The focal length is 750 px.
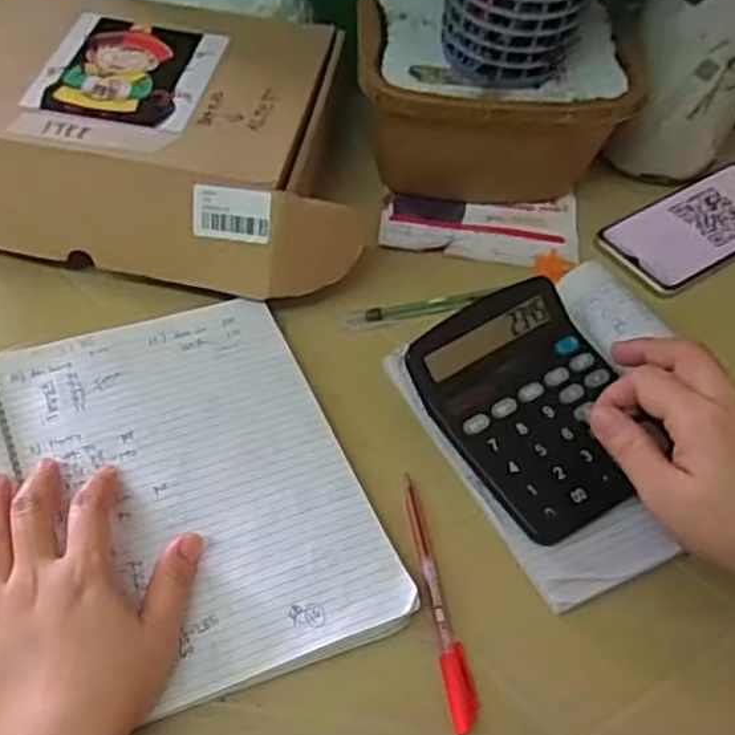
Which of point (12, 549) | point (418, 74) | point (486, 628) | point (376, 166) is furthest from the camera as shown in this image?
point (376, 166)

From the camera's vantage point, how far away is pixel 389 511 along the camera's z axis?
0.43 m

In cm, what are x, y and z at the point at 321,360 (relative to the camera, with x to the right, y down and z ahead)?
(-3.2, -0.1, 50.3)

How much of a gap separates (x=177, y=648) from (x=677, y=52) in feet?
1.68

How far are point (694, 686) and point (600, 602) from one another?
2.41 inches

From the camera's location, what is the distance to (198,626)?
0.36 m

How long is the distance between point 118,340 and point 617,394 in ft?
0.99

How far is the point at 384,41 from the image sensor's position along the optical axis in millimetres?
572

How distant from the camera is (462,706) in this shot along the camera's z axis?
35.5cm

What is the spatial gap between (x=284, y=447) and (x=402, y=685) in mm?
155

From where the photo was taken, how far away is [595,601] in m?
0.40

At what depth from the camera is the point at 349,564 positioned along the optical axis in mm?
394

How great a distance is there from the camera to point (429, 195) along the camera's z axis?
0.62m

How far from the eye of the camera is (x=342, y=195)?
1.965ft

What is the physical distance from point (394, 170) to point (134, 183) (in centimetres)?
20.4

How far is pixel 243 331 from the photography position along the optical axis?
493mm

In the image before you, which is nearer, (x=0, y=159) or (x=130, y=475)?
(x=130, y=475)

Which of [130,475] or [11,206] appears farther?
[11,206]

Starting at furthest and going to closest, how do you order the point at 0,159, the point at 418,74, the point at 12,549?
the point at 418,74, the point at 0,159, the point at 12,549

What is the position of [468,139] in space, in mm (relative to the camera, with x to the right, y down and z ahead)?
(67, -151, 573)

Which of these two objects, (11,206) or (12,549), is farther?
(11,206)

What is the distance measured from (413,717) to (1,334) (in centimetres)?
35.8

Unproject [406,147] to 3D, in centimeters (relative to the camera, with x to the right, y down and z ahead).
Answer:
(2.5, -15.1, 58.8)
